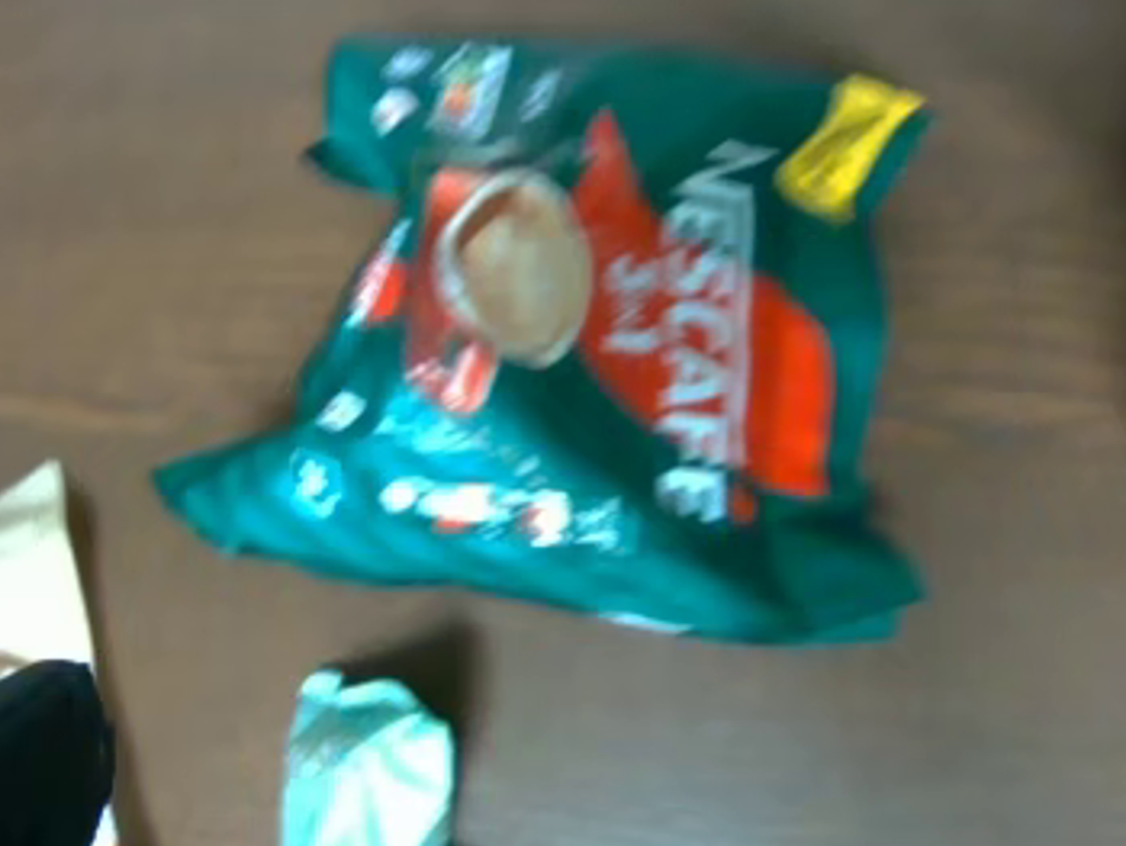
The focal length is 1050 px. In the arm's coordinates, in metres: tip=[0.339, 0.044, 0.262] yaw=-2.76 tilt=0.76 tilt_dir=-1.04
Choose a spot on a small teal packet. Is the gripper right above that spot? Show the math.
Small teal packet: pixel (374, 744)
Going straight down, the gripper lands at: (709, 688)
Gap right in the picture ≈ -0.101 m
Gap up in the picture ≈ -0.019 m
Picture right, in the arm's axes = (cos(yaw), sin(yaw)) = (cos(-2.76), sin(-2.76)) = (-0.928, -0.372)
Picture up, in the arm's axes = (-sin(yaw), cos(yaw)) = (0.372, -0.928)
Move = gap right · picture right + gap up · picture up = -0.101 · (-0.928, -0.372) + (-0.019) · (0.372, -0.928) = (0.087, 0.055) m
Goal = tip + move = (0.339, 0.044) + (0.087, 0.055) = (0.426, 0.099) m
Length of the move = √(0.087² + 0.055²) = 0.103 m
Lined up (within 0.02 m)? 0.103 ≥ 0.02, so no
